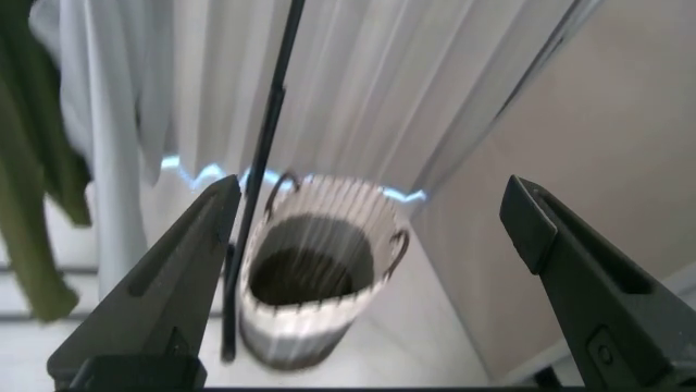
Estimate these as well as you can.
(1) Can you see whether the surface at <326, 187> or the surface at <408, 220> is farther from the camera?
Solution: The surface at <408, 220>.
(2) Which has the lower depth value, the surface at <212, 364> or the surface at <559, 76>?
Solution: The surface at <212, 364>.
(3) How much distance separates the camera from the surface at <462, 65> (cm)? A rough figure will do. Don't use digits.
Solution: One hundred thirty-six centimetres.
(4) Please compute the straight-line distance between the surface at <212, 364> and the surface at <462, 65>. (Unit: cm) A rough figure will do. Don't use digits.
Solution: One hundred thirty-three centimetres.
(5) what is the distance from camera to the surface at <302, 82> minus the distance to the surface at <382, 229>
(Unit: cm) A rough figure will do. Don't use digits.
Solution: Twenty-four centimetres.
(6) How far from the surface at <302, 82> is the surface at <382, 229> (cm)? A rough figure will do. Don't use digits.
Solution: Sixty-two centimetres.
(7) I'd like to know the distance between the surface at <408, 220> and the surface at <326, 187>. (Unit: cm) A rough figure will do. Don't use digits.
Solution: Eighty-five centimetres.
